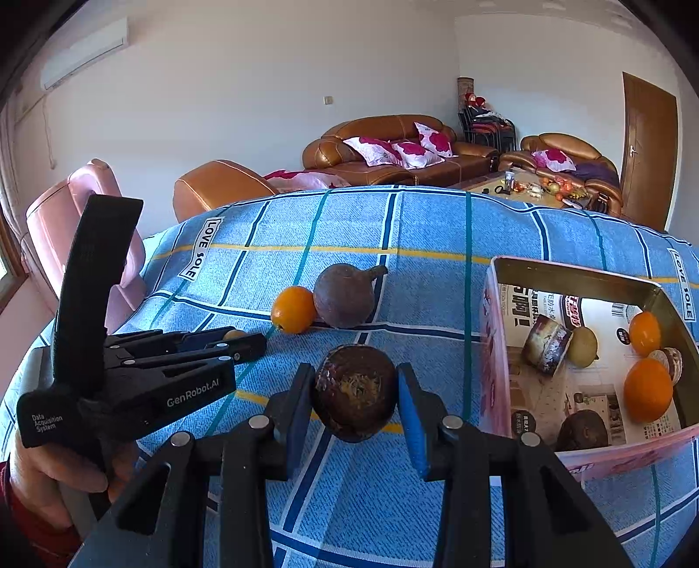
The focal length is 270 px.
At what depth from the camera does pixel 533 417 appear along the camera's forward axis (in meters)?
0.12

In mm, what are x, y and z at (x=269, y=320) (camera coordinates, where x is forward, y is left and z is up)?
(226, 72, -17)

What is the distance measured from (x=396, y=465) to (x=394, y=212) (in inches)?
8.67

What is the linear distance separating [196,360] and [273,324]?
9.6cm

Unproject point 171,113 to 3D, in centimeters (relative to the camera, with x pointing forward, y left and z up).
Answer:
(128.9, 136.2, 140.3)

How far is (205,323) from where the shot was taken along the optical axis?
0.770ft

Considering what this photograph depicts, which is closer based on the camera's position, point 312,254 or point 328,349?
point 328,349

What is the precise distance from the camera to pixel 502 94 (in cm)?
249.1

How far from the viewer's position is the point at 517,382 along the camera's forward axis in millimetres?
146

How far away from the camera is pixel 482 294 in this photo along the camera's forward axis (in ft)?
0.64

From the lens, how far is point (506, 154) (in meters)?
2.43

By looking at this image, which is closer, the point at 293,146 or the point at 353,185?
the point at 353,185

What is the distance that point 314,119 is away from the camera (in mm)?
2063

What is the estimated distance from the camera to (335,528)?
0.310ft

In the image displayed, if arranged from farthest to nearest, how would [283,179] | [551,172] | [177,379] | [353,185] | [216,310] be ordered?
[551,172], [353,185], [283,179], [216,310], [177,379]

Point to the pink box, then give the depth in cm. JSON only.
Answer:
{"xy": [493, 349], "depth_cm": 13.3}

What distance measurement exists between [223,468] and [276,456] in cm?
1.6

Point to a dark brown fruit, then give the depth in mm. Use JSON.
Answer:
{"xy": [355, 398], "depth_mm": 96}

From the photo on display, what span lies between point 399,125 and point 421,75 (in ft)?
3.60
